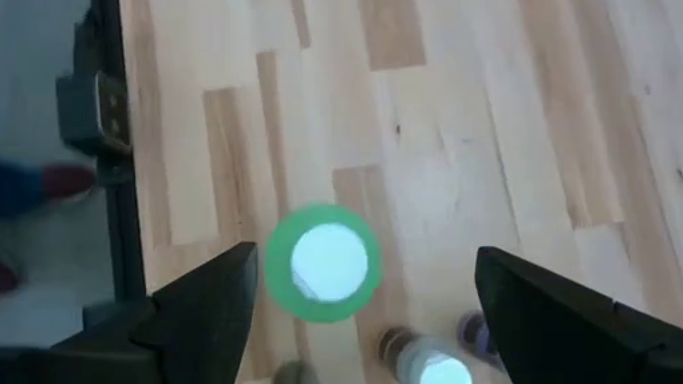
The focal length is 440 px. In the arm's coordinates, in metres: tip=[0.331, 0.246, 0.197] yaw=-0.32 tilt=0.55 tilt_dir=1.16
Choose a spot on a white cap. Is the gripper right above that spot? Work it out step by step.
White cap: pixel (330, 252)
Where the gripper would land: (351, 264)
Gap right in the image ≈ -0.008 m
Gap up in the image ≈ 0.004 m
Image right, in the arm's axes = (cos(yaw), sin(yaw)) = (cos(-0.32), sin(-0.32)) = (0.949, -0.315)
Image up, in the arm's axes = (-sin(yaw), cos(yaw)) = (0.315, 0.949)
Move = gap right × image right + gap up × image up = -0.008 × (0.949, -0.315) + 0.004 × (0.315, 0.949) = (-0.006, 0.006) m
New position = tip + move = (0.331, 0.246) + (-0.006, 0.006) = (0.325, 0.252) m
Length of the move = √((-0.006)² + 0.006²) = 0.008 m
Lined up (within 0.02 m)? 0.008 < 0.02, so yes
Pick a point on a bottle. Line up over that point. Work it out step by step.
Bottle: pixel (425, 365)
Where the gripper would land: (351, 264)
Gap right in the image ≈ 0.044 m
Gap up in the image ≈ -0.049 m
Image right, in the arm's axes = (cos(yaw), sin(yaw)) = (cos(-0.32), sin(-0.32)) = (0.949, -0.315)
Image up, in the arm's axes = (-sin(yaw), cos(yaw)) = (0.315, 0.949)
Move = gap right × image right + gap up × image up = 0.044 × (0.949, -0.315) + (-0.049) × (0.315, 0.949) = (0.026, -0.060) m
New position = tip + move = (0.331, 0.246) + (0.026, -0.060) = (0.357, 0.186) m
Length of the move = √(0.026² + (-0.060)²) = 0.065 m
Lined up before the move (within 0.02 m)? 0.065 ≥ 0.02, so no
